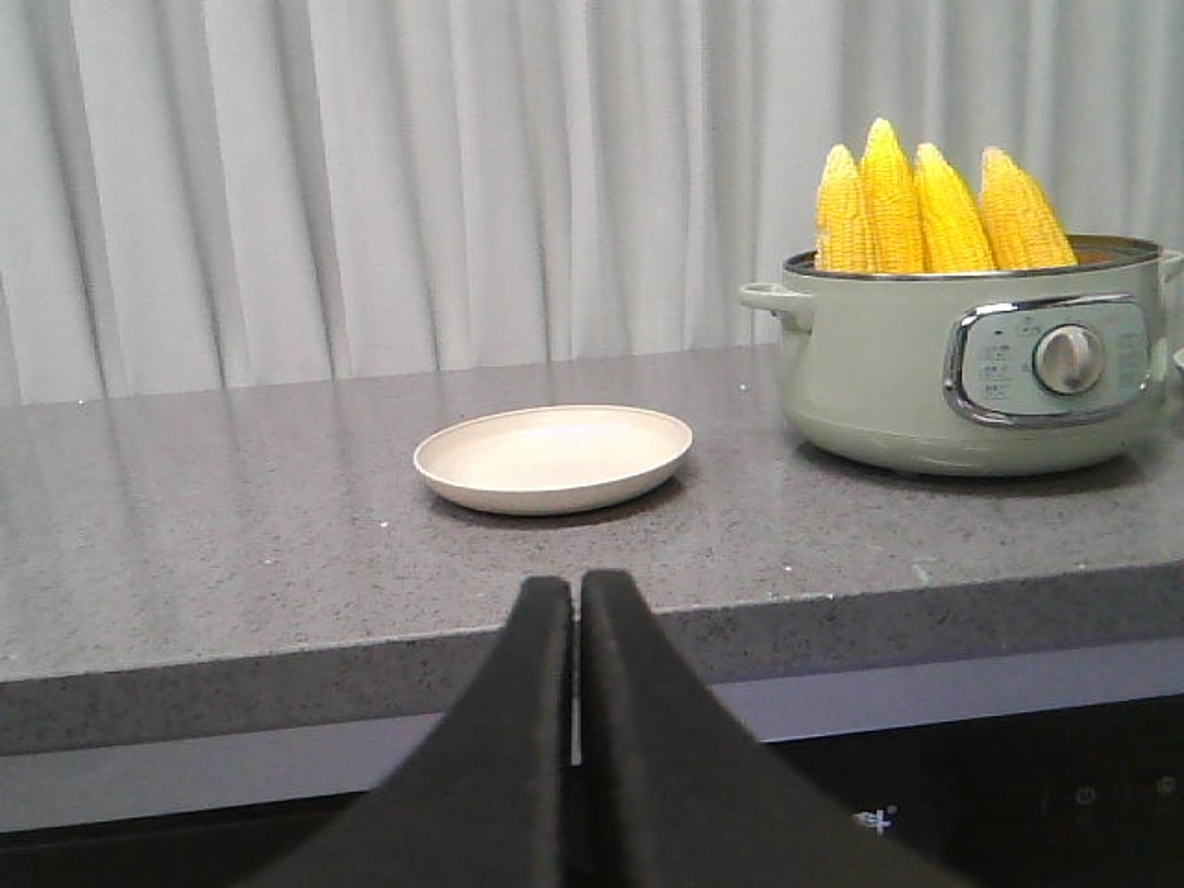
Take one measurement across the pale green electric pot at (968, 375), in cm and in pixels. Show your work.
Real size ≈ 12.0 cm
Opposite edges: (961, 275), (975, 474)
Size in the image = √((975 − 961)² + (474 − 275)²) = 199 px
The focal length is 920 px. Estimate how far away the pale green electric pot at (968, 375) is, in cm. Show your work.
Distance = focal length × real size / size in the image = 920 × 12.0 / 199 = 55.5 cm
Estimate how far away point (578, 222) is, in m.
1.021
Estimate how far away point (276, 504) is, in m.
0.649
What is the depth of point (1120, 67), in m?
1.036
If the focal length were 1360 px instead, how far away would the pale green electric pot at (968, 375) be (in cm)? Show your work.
Distance = focal length × real size / size in the image = 1360 × 12.0 / 199 = 82.0 cm
